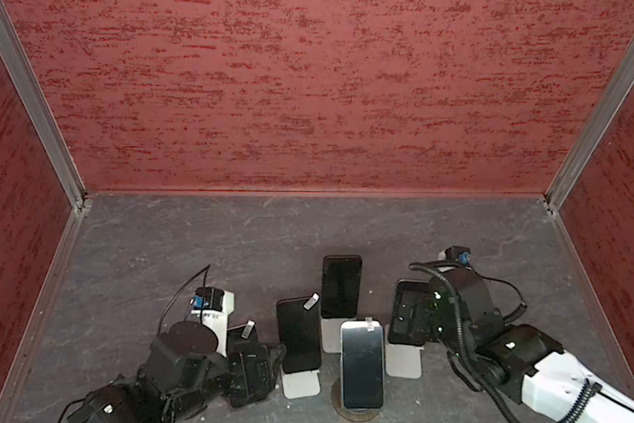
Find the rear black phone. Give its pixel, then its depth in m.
(340, 273), 1.073 m
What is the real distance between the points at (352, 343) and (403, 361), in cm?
15.2
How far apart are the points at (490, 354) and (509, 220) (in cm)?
70.5
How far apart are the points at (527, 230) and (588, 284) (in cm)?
17.7
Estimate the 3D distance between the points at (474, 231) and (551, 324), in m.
0.263
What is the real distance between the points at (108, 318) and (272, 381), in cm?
50.5
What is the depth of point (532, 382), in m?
0.544
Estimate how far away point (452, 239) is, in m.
1.160
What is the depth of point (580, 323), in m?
1.017
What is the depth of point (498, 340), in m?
0.604
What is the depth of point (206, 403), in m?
0.616
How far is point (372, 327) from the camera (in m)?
0.852
